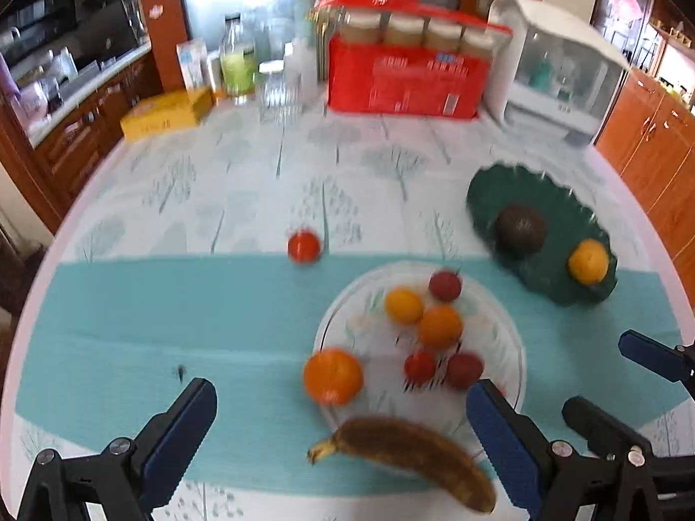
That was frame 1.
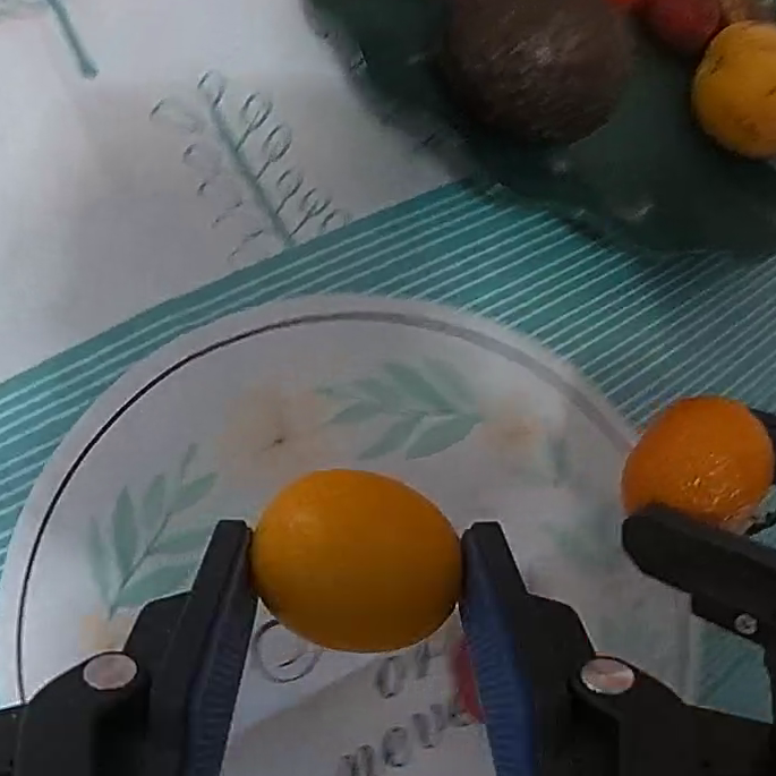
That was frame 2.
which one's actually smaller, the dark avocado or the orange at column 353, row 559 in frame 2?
the orange
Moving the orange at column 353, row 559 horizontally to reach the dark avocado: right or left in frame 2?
right
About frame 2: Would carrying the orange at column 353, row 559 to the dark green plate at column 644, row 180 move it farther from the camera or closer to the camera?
farther
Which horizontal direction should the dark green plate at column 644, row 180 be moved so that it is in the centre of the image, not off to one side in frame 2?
left
